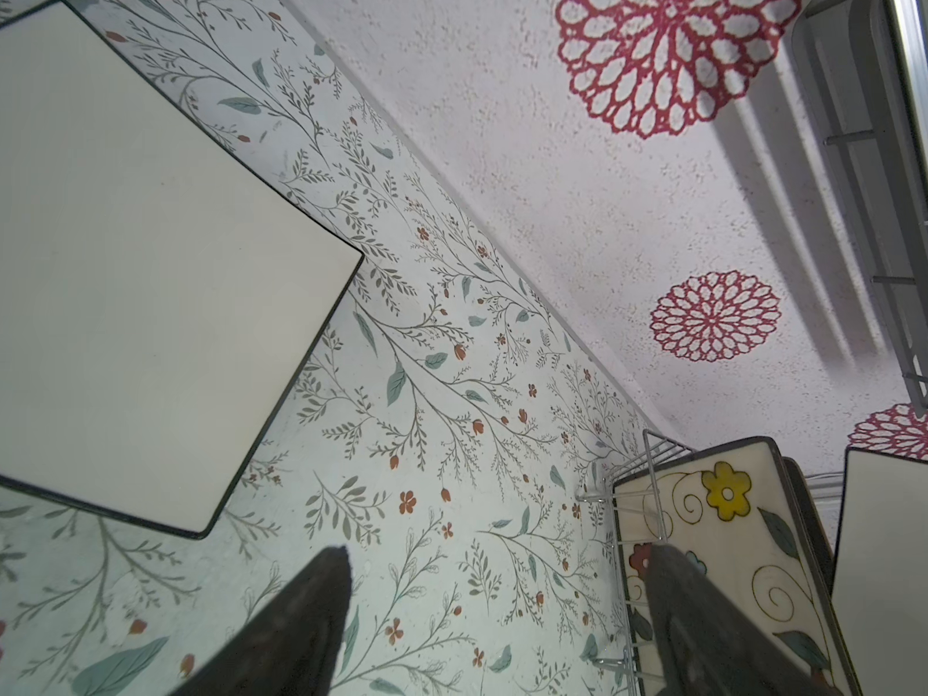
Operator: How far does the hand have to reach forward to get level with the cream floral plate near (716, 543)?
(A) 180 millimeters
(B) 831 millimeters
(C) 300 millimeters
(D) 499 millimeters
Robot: (A)
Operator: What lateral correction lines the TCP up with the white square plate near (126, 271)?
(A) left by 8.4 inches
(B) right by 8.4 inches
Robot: (A)
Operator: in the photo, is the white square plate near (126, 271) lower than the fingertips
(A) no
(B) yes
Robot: (A)
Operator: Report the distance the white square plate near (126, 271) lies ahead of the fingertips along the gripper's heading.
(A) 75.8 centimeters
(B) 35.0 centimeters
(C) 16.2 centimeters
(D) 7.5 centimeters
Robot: (C)
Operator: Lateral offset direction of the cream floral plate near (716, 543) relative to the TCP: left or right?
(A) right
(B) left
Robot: (A)
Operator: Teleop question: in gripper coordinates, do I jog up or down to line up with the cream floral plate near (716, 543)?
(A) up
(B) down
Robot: (B)
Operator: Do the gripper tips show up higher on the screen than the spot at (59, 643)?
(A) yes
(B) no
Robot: (A)
